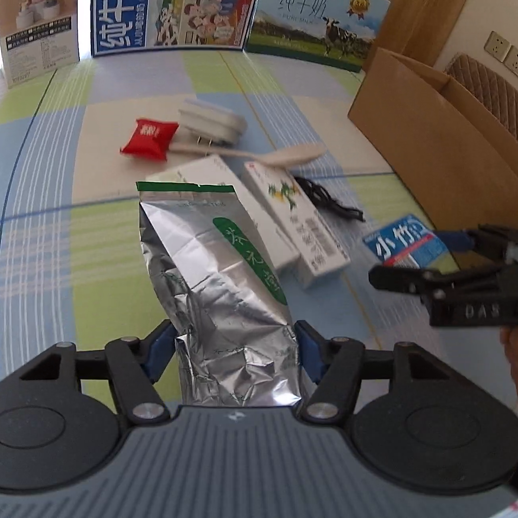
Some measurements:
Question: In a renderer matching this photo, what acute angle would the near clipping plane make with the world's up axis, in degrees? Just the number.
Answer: 56

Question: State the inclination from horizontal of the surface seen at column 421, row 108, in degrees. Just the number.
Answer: 88

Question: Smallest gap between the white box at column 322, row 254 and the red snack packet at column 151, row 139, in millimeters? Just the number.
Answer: 76

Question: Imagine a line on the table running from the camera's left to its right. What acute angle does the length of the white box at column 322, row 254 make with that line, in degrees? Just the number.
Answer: 65

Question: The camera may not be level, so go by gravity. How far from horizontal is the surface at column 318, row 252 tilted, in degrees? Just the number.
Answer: 3

